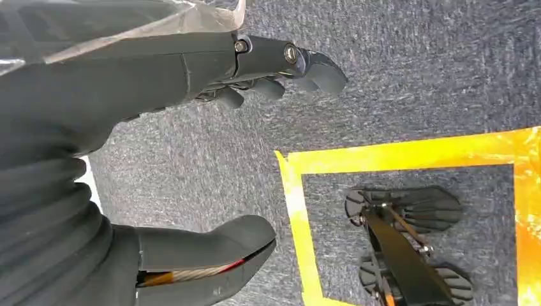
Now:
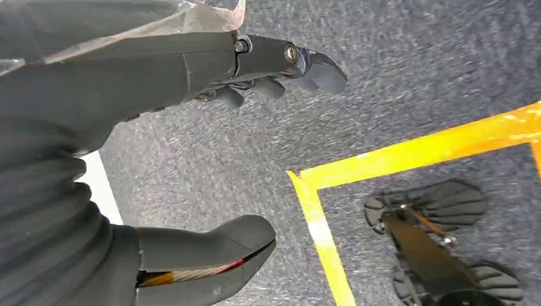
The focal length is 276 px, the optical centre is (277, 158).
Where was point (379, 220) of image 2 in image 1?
[359, 214]
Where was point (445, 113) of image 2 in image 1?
[442, 122]
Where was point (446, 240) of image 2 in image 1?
[425, 248]
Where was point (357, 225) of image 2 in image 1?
[335, 214]
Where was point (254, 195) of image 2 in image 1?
[237, 168]
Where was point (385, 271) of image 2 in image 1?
[354, 259]
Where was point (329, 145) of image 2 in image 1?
[322, 132]
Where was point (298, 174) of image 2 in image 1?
[285, 155]
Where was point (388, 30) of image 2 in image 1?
[404, 26]
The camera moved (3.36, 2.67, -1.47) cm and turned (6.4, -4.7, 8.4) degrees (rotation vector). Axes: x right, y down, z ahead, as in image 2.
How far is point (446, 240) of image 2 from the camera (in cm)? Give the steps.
In image 1: (425, 248)
Lens distortion: small
With the camera's turn undone = (425, 248) rotated by (-6.4, 4.7, -8.4) degrees = (478, 262)
Disparity in x = 478 - 446 = 32 px
Pixels from centre = 478 - 277 = 201 px
Depth = (focal length · move right - pixels from centre · move ahead) / disparity = (276 · 3.36 - 201 · (-1.47)) / 32 = (927.36 - (-295.47)) / 32 = 1222.83 / 32 = 38.2 cm
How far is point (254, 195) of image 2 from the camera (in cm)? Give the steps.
In image 1: (237, 168)
Lens distortion: small
With the camera's turn undone = (237, 168) rotated by (-6.4, 4.7, -8.4) degrees = (264, 203)
Disparity in x = 264 - 254 = 10 px
Pixels from centre = 264 - 277 = -13 px
Depth = (focal length · move right - pixels from centre · move ahead) / disparity = (276 · 3.36 - (-13) · (-1.47)) / 10 = (927.36 - 19.11) / 10 = 908.25 / 10 = 90.8 cm
